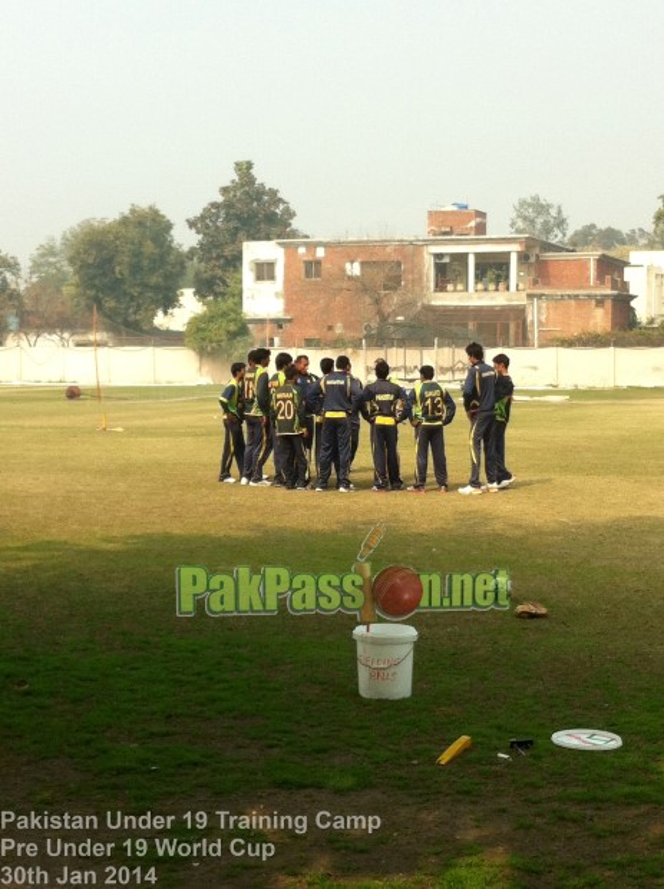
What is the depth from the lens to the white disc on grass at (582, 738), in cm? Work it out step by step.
Opposite edges: (550, 737), (622, 742)
Actual span parallel to the image plane ≈ 39.5 cm
Span in the image = √((622 − 550)² + (742 − 737)²) = 72 px
Focal length ≈ 1470 px
Distance = focal length × actual span / span in the image = 1470 × 39.5 / 72 = 806.5 cm
